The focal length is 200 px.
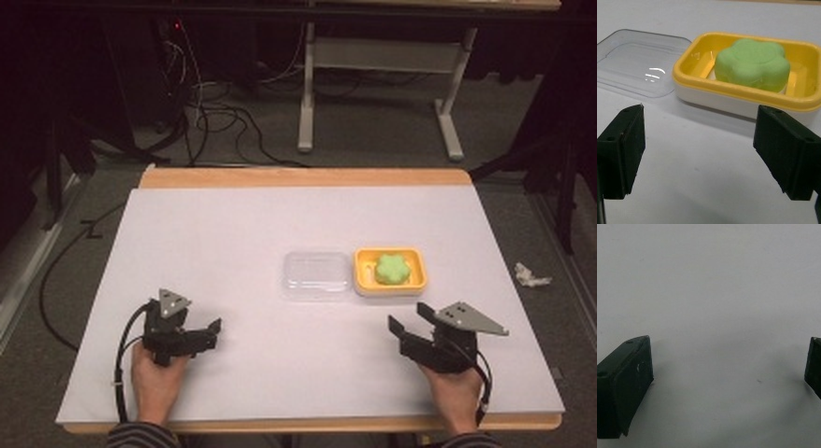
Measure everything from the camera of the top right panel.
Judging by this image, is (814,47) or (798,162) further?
(814,47)

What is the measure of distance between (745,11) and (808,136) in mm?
344

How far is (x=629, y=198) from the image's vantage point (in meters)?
0.142

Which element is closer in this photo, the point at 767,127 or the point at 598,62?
the point at 767,127

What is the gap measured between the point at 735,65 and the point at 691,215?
12.1cm

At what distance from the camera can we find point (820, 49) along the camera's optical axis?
20.4cm

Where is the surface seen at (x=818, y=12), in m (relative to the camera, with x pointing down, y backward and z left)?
(-0.160, -0.350, -0.175)

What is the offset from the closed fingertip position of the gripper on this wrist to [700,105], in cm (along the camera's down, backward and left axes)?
(-1.3, -8.2, 0.2)

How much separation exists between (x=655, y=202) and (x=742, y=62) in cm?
13.0

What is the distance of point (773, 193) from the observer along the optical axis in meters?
0.147

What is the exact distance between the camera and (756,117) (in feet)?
0.590

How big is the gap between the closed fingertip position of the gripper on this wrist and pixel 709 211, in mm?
66

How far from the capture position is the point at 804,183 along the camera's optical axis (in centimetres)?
7.7

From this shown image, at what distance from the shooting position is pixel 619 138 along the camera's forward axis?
0.218 ft

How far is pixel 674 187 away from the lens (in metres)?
0.148

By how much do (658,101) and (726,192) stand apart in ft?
0.376

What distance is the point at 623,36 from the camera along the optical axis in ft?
1.023

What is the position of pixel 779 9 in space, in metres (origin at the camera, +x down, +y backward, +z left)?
(-0.176, -0.365, -0.119)

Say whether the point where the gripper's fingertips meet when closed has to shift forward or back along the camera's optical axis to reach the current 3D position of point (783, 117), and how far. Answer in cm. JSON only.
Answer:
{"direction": "back", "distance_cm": 2.2}

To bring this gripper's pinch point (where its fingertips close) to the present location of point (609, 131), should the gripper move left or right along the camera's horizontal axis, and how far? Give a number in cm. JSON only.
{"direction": "left", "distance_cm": 3.0}

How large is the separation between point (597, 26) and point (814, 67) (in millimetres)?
352

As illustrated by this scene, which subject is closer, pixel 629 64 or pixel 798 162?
pixel 798 162

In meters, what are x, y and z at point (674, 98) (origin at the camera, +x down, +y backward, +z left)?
(-0.014, -0.213, 0.037)

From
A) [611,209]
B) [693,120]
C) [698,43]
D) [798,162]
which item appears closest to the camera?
[798,162]

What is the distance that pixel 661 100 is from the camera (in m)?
0.212

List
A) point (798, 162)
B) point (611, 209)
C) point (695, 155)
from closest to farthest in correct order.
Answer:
point (798, 162), point (611, 209), point (695, 155)
